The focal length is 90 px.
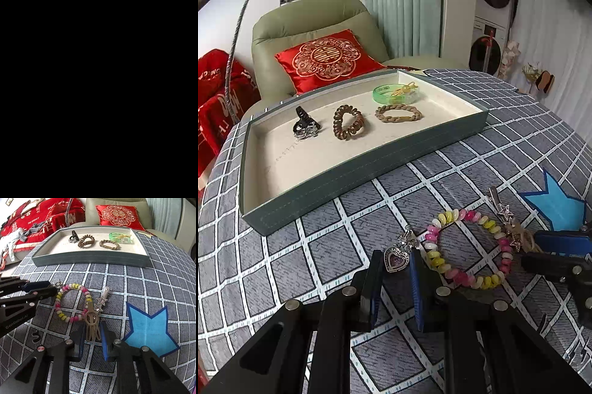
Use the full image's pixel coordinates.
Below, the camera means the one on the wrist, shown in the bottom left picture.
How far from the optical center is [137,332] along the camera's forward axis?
121 millimetres

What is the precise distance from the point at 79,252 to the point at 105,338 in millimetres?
168

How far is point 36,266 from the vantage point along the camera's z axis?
21.0cm

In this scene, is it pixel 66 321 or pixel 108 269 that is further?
pixel 108 269

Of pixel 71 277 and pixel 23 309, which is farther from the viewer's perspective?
pixel 71 277

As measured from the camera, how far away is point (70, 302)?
151 mm

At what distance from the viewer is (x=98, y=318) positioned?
5.28 inches

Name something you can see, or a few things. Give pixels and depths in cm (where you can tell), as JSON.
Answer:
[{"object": "grey-walled tray", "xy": [92, 258], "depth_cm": 19.0}, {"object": "pink-and-yellow coiled bracelet", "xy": [72, 302]}, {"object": "tan plastic hair clip", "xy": [92, 326], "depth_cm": 11.5}]

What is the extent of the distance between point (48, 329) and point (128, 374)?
13.1 cm

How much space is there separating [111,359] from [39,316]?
139mm

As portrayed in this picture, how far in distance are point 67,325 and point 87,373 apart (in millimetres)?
78

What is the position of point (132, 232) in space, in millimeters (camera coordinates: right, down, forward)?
(127, -231, 263)

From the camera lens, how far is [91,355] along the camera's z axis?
4.18 inches

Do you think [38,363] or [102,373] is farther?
[102,373]

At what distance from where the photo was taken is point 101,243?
0.776 ft

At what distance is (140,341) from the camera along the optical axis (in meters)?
0.11

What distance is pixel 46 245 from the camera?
0.24m

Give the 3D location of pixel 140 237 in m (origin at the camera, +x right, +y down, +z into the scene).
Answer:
(0.183, -0.252, 0.306)
